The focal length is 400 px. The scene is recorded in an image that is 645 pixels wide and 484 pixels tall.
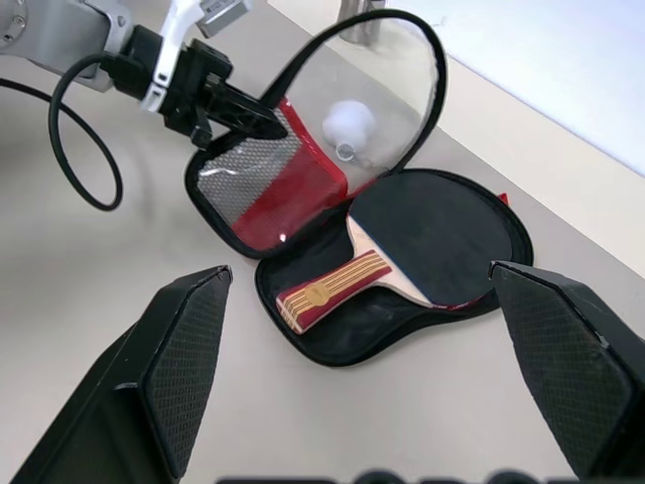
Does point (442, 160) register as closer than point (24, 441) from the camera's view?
No

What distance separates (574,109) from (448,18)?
0.709 feet

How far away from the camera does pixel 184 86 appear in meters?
0.278

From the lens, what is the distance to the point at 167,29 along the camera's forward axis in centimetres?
26.1

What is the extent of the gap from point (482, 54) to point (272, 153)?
403 millimetres

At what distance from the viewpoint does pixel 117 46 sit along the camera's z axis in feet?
0.856

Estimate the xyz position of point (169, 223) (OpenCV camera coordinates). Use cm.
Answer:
(-12.7, -1.6, 34.2)

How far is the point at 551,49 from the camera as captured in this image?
509 millimetres

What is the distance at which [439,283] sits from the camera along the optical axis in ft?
1.111

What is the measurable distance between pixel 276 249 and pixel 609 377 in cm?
28.4

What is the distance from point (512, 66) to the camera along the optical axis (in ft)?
1.792

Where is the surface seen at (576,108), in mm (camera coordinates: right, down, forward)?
(343, -177, 517)

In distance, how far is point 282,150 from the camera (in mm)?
343

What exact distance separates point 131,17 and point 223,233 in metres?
0.169

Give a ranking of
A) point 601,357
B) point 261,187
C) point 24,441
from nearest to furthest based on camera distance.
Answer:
point 601,357
point 24,441
point 261,187

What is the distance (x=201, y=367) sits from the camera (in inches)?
3.19

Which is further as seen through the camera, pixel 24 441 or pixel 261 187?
pixel 261 187

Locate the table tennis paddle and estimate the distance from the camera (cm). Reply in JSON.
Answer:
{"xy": [403, 253], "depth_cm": 35.3}
